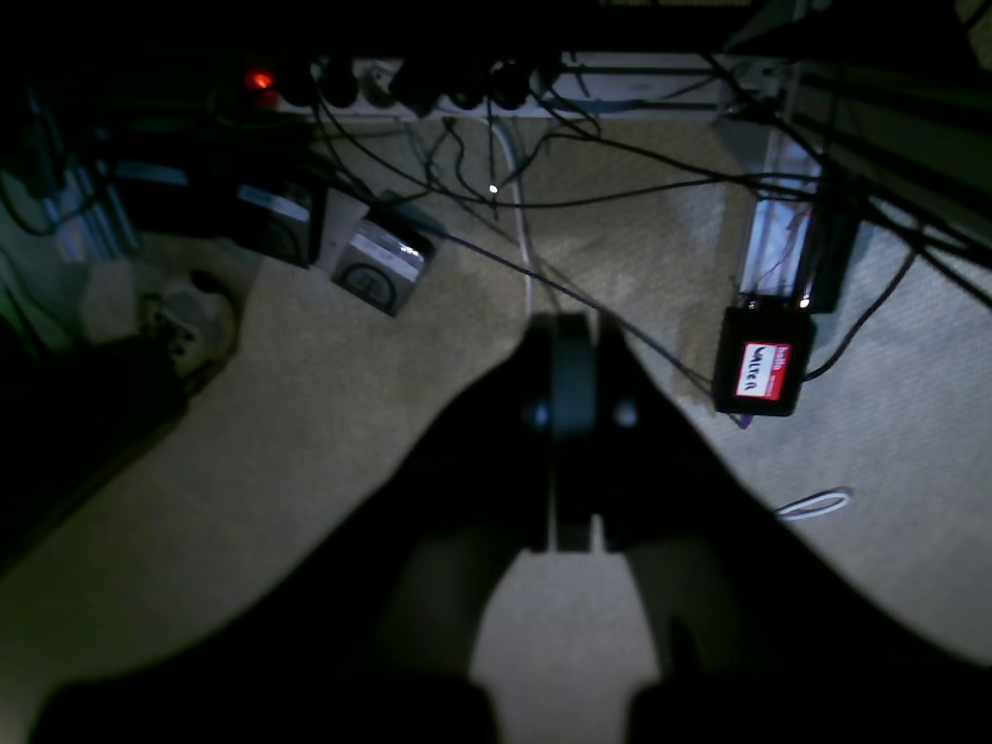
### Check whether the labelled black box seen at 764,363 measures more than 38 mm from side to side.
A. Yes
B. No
A.

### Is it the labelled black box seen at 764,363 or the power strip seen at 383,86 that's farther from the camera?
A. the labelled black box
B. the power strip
A.

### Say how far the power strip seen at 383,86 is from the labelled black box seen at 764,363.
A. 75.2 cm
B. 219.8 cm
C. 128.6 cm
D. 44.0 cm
D.

